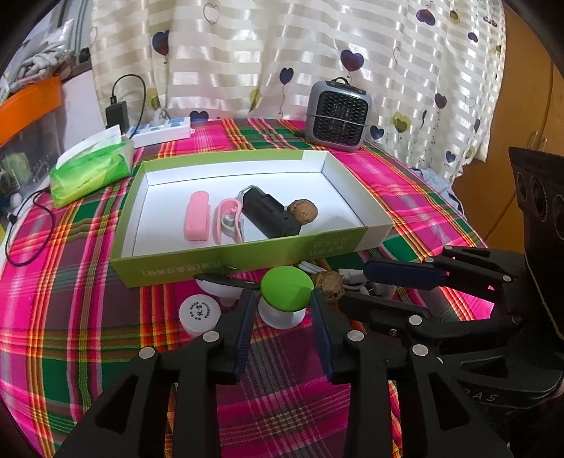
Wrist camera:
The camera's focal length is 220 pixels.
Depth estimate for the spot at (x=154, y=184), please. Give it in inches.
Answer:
8.9 inches
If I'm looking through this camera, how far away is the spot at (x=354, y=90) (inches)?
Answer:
12.1 inches
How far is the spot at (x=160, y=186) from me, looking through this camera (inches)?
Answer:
9.0 inches
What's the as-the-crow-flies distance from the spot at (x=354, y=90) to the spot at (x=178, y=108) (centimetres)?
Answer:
37.1 centimetres
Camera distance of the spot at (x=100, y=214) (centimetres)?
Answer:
18.6 centimetres
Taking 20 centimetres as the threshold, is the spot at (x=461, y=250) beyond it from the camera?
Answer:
no
